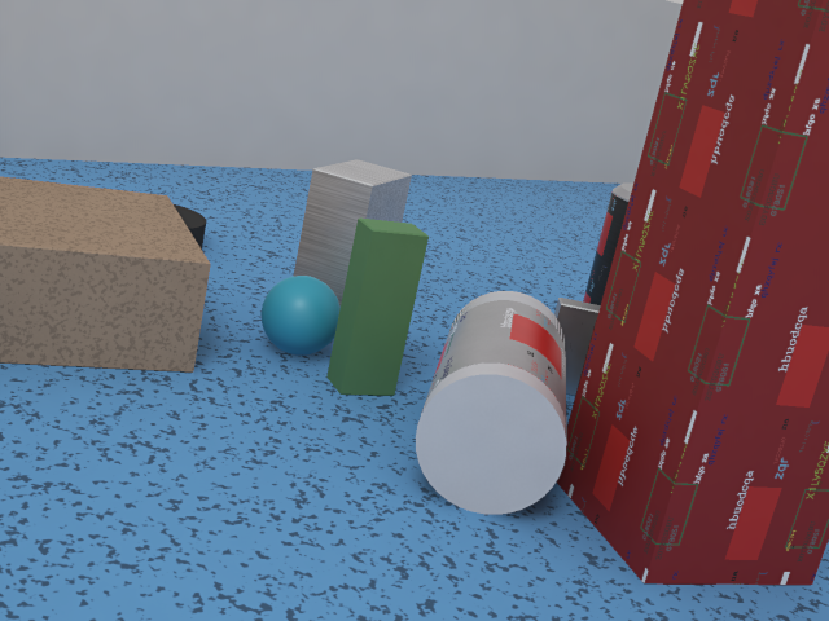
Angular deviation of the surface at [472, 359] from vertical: 60°
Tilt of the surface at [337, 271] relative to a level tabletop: 90°
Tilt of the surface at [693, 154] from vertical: 0°
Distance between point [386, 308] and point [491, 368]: 10.7 centimeters
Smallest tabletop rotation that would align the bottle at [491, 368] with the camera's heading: 4°
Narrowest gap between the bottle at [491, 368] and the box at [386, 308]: 1.9 centimeters
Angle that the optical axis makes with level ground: 17°
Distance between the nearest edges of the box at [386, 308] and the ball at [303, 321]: 1.4 centimeters
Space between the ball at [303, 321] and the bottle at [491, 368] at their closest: 5.8 centimeters
